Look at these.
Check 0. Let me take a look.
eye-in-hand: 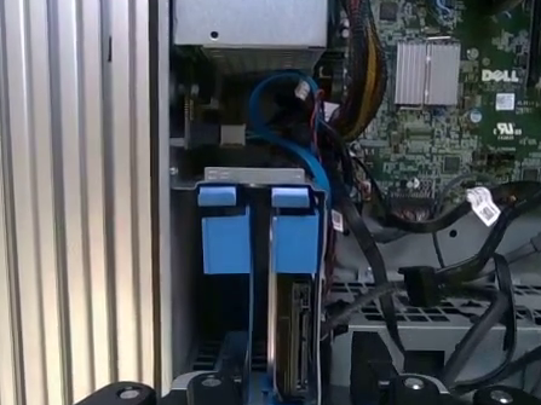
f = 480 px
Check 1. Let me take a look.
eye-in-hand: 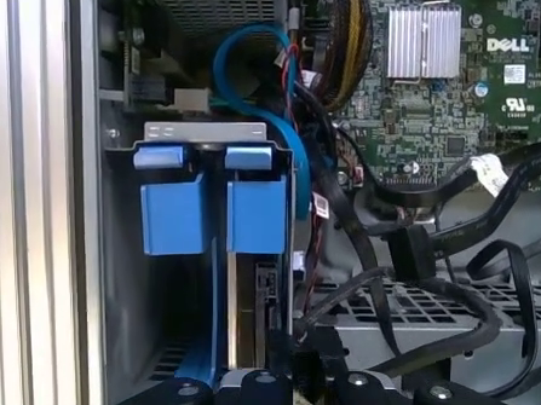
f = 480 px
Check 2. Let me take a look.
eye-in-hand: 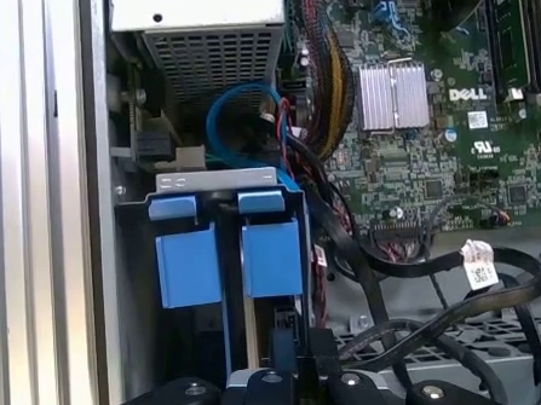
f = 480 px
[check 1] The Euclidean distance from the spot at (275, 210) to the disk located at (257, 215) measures 0.7 centimetres.
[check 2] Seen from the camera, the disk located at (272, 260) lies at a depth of 17.5 centimetres.
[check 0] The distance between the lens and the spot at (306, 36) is 19.4 centimetres.
